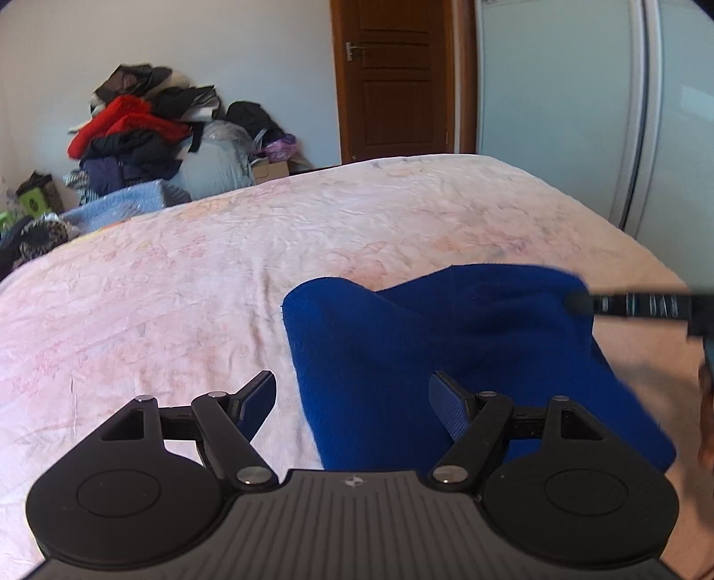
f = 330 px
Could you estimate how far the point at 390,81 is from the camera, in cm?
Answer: 200.9 centimeters
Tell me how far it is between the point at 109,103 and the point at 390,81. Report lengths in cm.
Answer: 182.5 centimeters
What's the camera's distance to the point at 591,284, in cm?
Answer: 31.1 centimeters
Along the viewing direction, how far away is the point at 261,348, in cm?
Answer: 28.0 centimeters
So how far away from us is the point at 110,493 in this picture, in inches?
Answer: 1.8 inches
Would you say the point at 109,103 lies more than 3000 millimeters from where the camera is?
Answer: Nope
